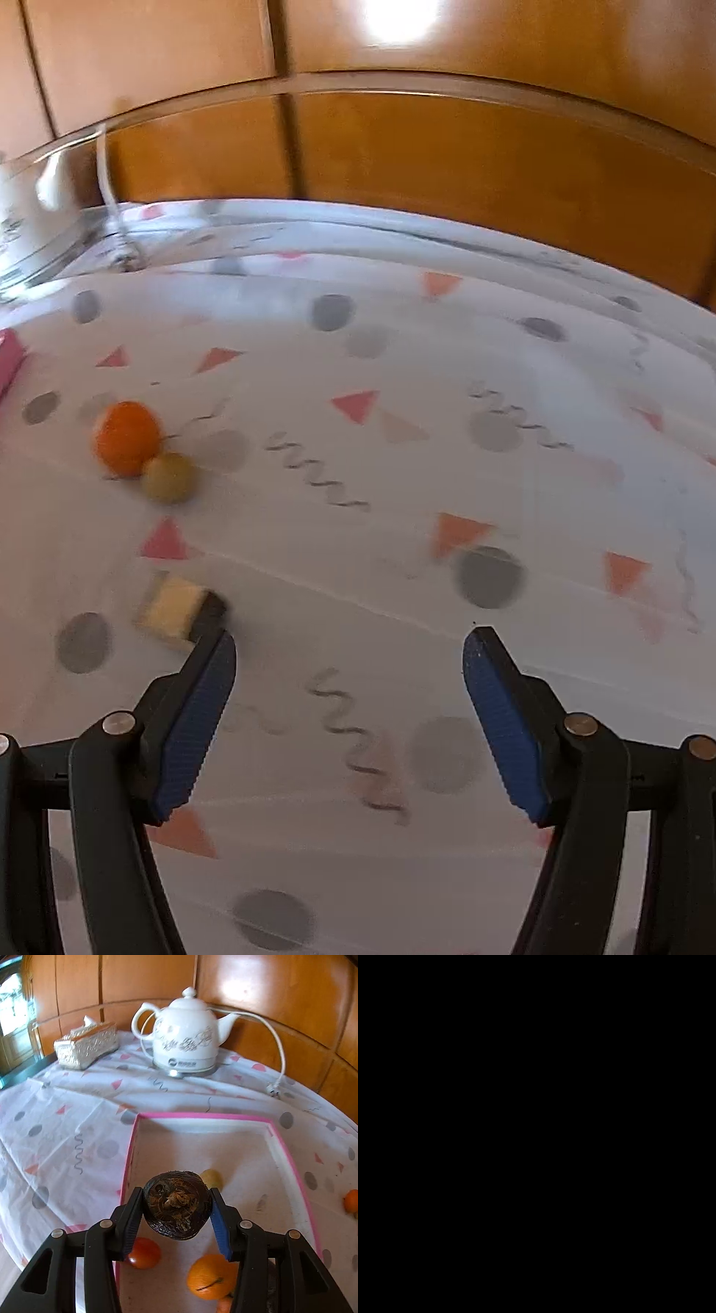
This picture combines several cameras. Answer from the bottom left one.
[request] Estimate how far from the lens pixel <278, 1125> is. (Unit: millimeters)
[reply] 255 mm
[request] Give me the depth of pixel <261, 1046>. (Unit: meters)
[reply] 0.359 m
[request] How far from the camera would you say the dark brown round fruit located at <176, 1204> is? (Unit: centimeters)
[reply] 9.1 cm
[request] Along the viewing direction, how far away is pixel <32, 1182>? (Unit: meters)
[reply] 0.152 m
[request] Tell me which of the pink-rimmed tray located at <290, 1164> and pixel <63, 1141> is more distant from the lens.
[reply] Pixel <63, 1141>
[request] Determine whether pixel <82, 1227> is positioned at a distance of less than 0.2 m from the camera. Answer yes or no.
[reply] Yes
